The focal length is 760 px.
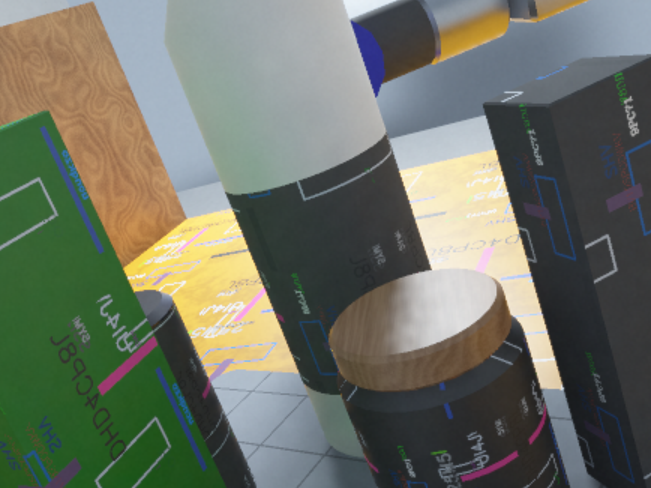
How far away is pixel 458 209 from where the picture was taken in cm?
71.0

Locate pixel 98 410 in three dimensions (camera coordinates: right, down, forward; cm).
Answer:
(-8.3, 6.1, 27.2)

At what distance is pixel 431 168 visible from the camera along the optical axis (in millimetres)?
864

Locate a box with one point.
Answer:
(620, 275)

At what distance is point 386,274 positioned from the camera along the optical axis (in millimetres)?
368

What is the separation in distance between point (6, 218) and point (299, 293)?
15.7 cm

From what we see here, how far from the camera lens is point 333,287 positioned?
364 millimetres

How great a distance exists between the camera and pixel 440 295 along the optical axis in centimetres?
28.7

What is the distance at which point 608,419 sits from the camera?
0.30 meters

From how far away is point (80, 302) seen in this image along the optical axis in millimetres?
272

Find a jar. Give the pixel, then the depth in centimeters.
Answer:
(456, 433), 25.9 centimeters

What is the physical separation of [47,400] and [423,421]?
128mm

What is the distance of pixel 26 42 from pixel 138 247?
281 mm

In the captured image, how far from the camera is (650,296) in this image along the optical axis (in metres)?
0.28

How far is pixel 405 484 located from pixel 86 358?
124 millimetres

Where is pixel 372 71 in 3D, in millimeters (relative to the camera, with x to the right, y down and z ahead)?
(30, -111, 489)
